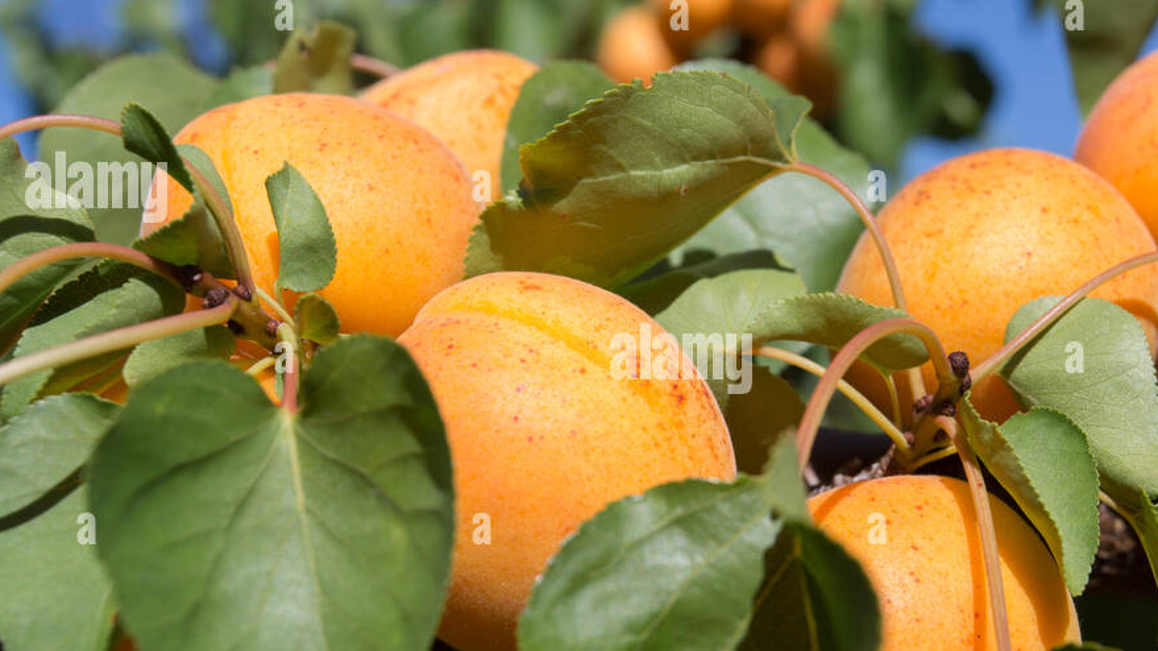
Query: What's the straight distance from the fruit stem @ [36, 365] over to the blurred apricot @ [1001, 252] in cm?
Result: 14.0 cm
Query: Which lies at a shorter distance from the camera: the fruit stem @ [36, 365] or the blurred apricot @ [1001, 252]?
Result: the fruit stem
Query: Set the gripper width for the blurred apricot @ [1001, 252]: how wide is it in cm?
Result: 4.9 cm
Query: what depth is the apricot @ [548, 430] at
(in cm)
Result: 19.0 cm
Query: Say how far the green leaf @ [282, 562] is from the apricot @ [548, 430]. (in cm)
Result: 3.7 cm
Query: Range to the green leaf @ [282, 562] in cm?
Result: 17.1 cm
